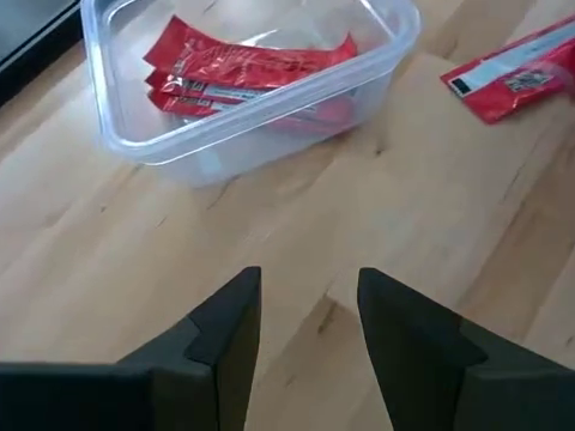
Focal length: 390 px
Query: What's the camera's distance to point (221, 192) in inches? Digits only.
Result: 9.7
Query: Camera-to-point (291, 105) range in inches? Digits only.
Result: 7.6
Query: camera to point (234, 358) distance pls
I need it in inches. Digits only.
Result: 2.7
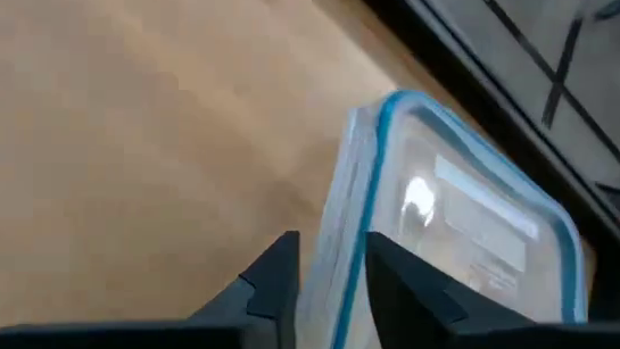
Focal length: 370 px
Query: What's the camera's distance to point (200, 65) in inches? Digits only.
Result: 6.3
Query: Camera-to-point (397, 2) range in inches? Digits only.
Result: 8.5
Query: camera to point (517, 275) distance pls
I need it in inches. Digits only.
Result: 8.3
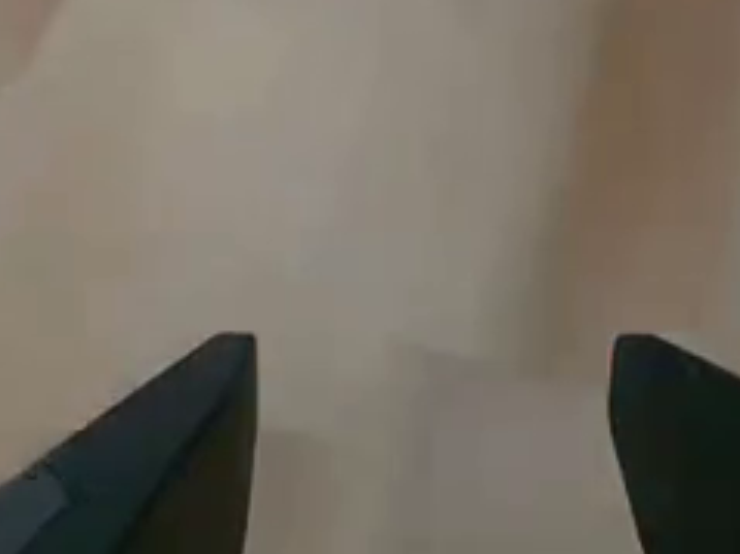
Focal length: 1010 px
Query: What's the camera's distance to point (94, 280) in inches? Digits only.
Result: 6.6
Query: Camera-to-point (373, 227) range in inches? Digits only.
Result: 6.8
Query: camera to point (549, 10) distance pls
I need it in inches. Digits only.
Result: 7.7
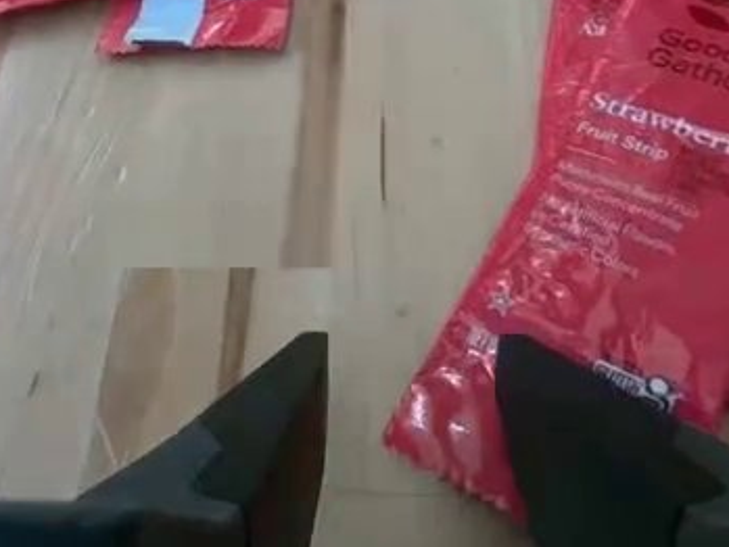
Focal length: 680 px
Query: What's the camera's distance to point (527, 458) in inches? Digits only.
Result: 3.7
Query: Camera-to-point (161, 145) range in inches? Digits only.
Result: 5.9
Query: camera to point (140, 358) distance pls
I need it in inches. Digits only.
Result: 5.1
